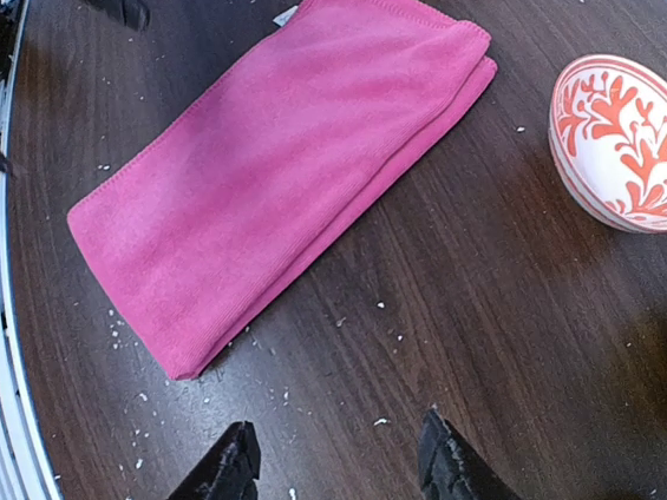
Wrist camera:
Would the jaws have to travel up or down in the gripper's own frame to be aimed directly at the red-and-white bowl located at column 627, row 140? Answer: Up.
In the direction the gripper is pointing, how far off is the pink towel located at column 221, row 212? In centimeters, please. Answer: Around 16.1 centimeters.
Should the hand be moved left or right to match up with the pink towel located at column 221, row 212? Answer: Left.
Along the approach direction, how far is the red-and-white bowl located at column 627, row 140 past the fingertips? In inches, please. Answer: Around 6.3 inches.
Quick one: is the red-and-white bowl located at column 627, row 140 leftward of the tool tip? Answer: No.
